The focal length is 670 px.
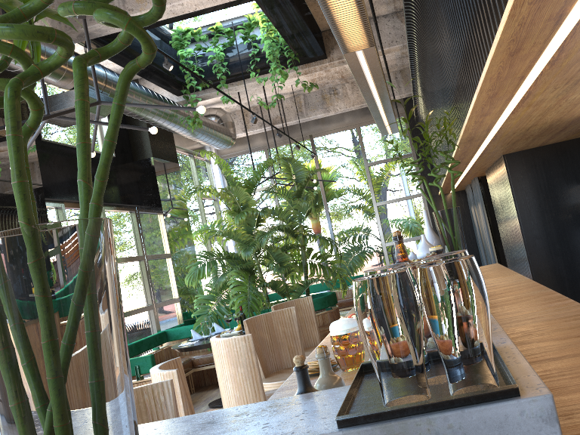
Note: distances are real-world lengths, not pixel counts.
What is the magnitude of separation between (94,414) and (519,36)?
6.16 feet

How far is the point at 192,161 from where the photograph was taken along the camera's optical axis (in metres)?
12.7

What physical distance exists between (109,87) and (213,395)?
3950 millimetres

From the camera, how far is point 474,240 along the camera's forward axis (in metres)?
12.6

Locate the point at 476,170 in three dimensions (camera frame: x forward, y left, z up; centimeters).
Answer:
(811, -229, 58)

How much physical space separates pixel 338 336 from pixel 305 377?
89 centimetres

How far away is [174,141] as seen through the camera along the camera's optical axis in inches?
462

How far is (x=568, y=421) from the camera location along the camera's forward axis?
127 cm

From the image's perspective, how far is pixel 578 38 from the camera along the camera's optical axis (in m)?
2.39

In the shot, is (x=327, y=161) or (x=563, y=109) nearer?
(x=563, y=109)

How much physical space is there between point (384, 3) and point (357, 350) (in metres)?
7.18

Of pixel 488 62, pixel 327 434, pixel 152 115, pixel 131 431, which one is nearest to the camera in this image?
pixel 131 431

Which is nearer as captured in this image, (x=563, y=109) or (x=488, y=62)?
(x=488, y=62)

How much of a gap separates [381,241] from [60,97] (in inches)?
310

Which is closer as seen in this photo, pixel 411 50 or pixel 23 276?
pixel 23 276

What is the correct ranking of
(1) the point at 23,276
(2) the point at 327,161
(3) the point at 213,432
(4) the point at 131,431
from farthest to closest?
(2) the point at 327,161, (3) the point at 213,432, (4) the point at 131,431, (1) the point at 23,276

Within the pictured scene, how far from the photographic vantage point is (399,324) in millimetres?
1037

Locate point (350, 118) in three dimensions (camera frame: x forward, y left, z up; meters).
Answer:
(13.28, -1.21, 1.99)

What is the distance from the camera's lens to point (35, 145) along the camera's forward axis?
6.75 metres

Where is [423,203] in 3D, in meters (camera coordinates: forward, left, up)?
(13.07, -2.62, 0.28)

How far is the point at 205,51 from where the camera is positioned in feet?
30.4

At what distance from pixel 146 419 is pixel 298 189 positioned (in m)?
7.44

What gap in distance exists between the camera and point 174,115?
889 centimetres
